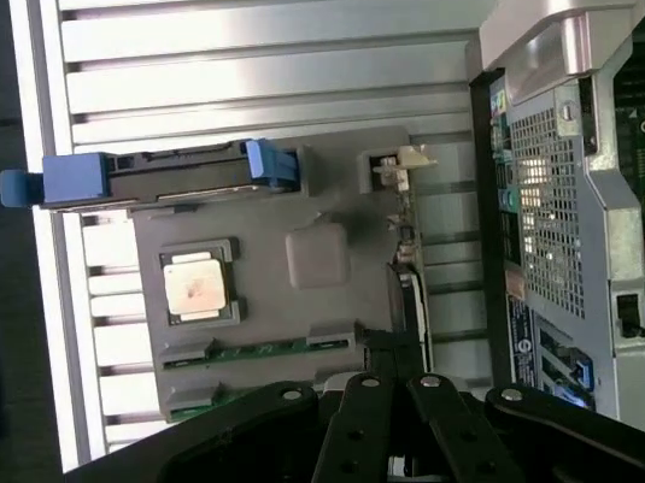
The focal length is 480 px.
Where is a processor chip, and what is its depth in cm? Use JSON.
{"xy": [195, 293], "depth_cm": 35.0}
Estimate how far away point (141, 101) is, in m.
0.367
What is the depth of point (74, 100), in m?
0.365
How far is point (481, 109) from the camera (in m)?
0.356
